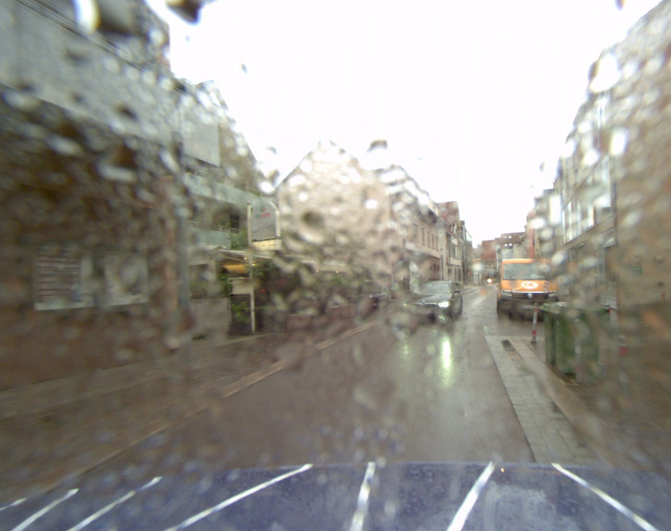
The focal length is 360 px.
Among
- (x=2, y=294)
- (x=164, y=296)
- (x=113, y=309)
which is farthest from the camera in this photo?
(x=164, y=296)

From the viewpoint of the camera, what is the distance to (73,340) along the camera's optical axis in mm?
6249

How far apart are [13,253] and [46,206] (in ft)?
3.00

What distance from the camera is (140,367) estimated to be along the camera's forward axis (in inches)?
283

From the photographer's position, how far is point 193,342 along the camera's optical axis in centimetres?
1185

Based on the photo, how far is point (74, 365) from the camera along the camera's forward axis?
6.23 meters

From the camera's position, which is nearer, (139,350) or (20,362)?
(20,362)

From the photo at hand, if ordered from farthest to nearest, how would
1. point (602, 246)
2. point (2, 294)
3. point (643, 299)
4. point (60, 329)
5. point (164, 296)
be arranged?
point (602, 246)
point (643, 299)
point (164, 296)
point (60, 329)
point (2, 294)

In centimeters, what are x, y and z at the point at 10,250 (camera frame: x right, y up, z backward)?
(-449, 19, -556)

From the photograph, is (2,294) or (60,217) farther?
(60,217)

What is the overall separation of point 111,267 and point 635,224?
1539cm

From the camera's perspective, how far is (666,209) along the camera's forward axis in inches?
442

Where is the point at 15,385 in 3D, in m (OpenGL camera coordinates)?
(-4.48, -1.73, -5.55)

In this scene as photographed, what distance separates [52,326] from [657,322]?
14.5 m

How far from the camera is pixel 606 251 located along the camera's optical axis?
551 inches

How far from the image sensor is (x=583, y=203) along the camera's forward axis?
18457 millimetres

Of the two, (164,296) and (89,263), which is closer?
(89,263)

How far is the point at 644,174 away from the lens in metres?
11.5

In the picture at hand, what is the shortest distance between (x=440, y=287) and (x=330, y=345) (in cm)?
680

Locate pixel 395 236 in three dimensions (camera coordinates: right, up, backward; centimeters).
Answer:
(392, 177, -2219)

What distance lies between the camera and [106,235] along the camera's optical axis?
6859 mm

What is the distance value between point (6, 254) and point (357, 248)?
18.5 metres

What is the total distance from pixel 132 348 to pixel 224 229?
730 inches
